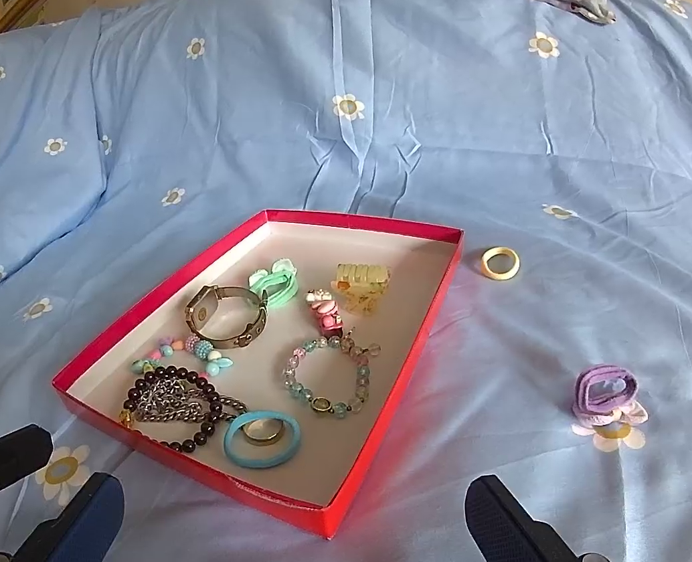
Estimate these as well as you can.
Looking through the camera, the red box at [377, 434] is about 7.3 inches away.
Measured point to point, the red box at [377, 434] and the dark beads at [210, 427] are 3.8 inches apart.
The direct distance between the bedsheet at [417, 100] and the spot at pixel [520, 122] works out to 5.9 inches.
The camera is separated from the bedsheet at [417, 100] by 22.2 inches.
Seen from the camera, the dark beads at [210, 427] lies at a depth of 8.3 inches.
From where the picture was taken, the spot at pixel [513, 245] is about 14.4 inches away.
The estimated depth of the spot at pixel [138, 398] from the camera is 9.0 inches.
